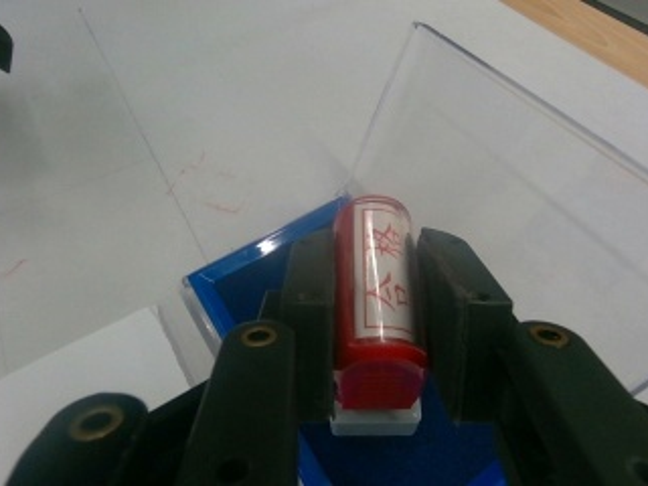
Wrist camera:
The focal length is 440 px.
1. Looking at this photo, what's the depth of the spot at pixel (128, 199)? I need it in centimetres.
23.8
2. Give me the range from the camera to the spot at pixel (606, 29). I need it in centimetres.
36.3
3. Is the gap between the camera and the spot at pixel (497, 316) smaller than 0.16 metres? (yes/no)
yes
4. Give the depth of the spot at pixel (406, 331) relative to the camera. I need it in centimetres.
8.6
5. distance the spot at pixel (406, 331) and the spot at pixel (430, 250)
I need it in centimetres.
1.8
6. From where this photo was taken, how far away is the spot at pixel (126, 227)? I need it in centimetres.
22.7
